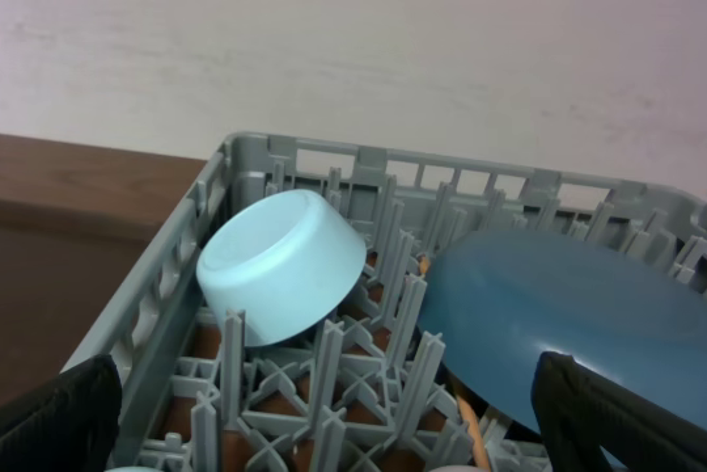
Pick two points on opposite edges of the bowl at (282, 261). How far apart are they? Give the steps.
Actual size ≈ 9.9 cm
Edges: (218, 319), (338, 214)
Size in the image = √((338 − 218)² + (319 − 214)²) = 159 px
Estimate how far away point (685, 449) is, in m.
0.060
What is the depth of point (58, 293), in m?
0.341
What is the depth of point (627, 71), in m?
0.524
